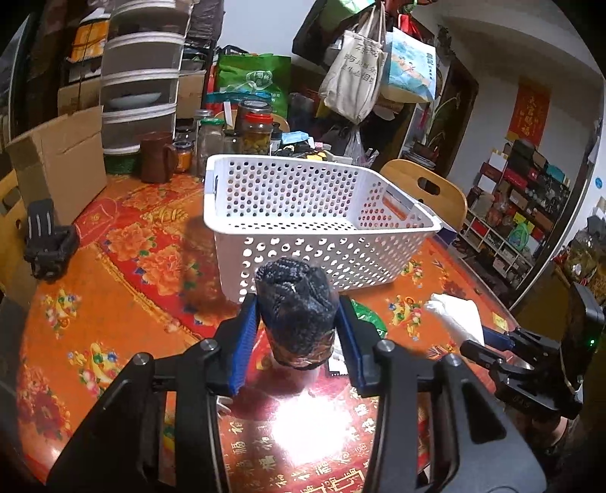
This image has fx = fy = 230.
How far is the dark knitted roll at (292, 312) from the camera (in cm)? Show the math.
Actual span: about 3.8 cm
Endpoints: (263, 319), (338, 302)
Apparent span = sqrt((338 - 263)^2 + (319 - 302)^2) = 77 px
Distance = focal length * actual span / apparent span = 230 * 3.8 / 77 = 11.4 cm
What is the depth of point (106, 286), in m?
0.233
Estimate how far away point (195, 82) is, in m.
0.756
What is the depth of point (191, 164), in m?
0.540
